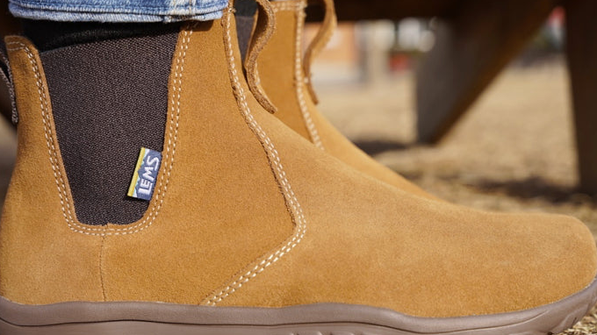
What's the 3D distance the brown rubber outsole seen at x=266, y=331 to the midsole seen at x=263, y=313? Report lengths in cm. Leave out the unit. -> 0.9
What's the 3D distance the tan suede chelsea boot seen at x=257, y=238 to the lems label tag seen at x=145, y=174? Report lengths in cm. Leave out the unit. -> 6.4
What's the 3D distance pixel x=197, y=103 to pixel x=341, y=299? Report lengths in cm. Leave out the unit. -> 11.9
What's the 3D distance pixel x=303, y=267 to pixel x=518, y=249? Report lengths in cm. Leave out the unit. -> 10.6
